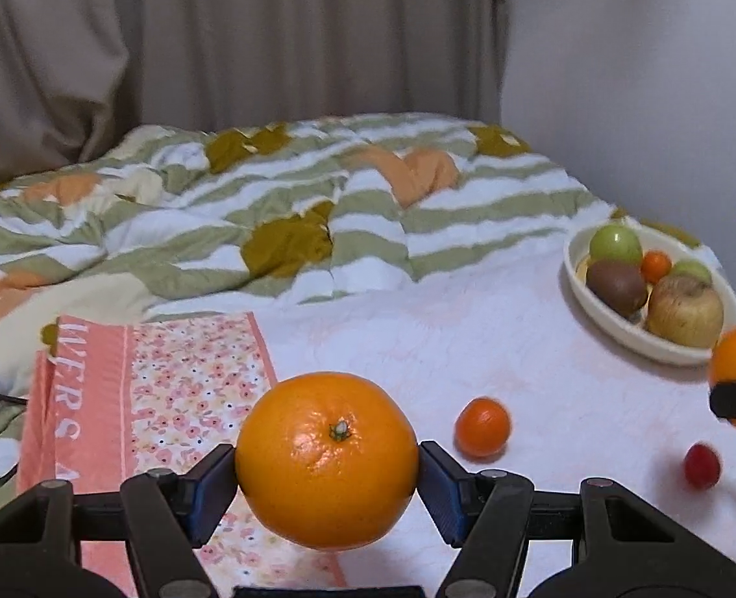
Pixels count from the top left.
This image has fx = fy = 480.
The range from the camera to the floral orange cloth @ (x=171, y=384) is 33 cm.
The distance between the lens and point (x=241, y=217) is 87 cm.
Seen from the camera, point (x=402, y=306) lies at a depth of 42 cm.
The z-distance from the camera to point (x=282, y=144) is 113 cm.
